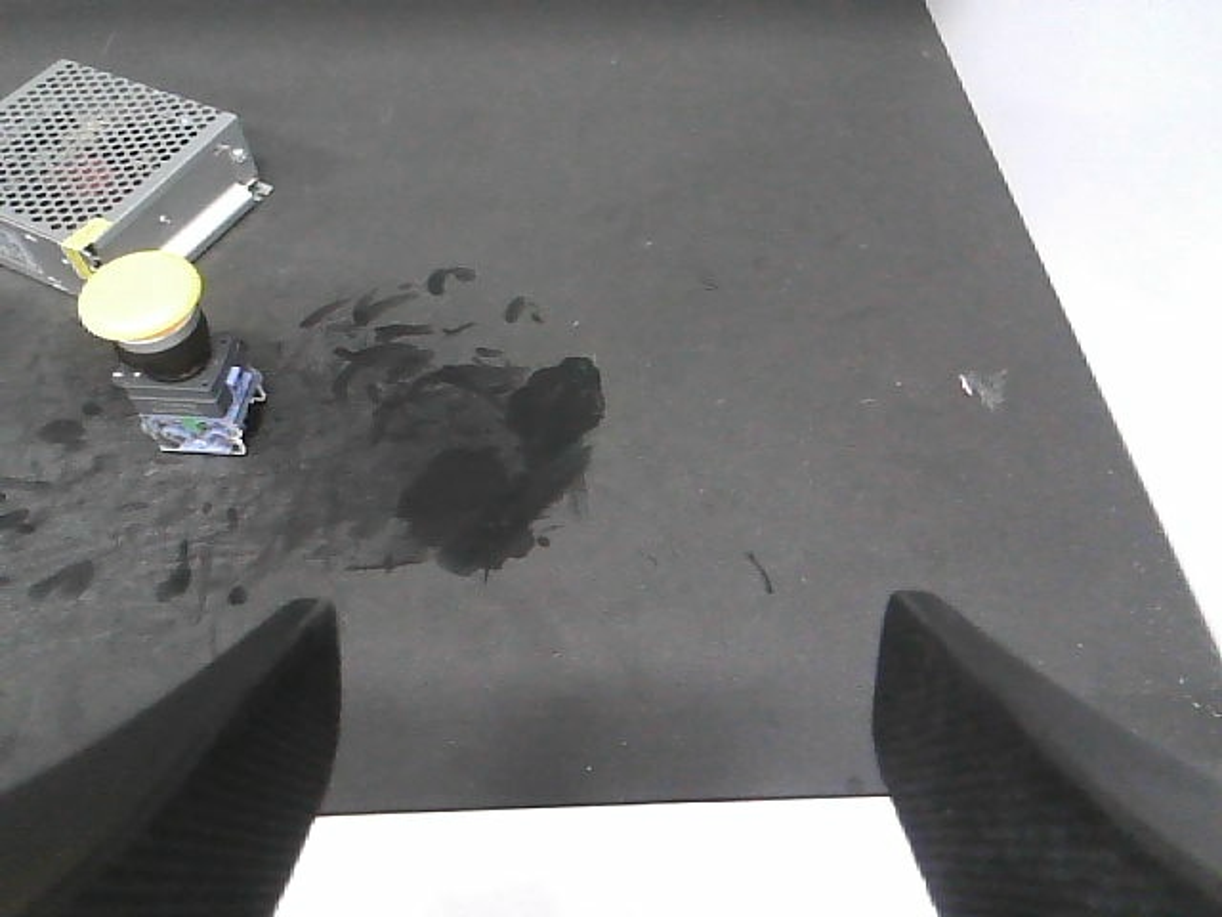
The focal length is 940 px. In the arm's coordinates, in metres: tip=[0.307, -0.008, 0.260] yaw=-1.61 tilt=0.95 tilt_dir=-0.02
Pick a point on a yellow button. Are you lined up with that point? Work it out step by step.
Yellow button: at (142, 295)
Spot straight below the gripper: (608, 874)
Error right in the picture ~ -0.156 m
Error up in the picture ~ 0.168 m
Picture right, in the arm's axes = (cos(yaw), sin(yaw)) = (cos(-1.61), sin(-1.61)) = (-0.039, -0.999)
Picture up, in the arm's axes = (-sin(yaw), cos(yaw)) = (0.999, -0.039)
Move = error right * picture right + error up * picture up = -0.156 * (-0.039, -0.999) + 0.168 * (0.999, -0.039) = (0.174, 0.149) m
New position = tip + move = (0.307, -0.008) + (0.174, 0.149) = (0.481, 0.141) m
Distance to move = sqrt(0.174**2 + 0.149**2) = 0.229 m
Lined up (within 0.02 m)? 0.229 >= 0.02, so no
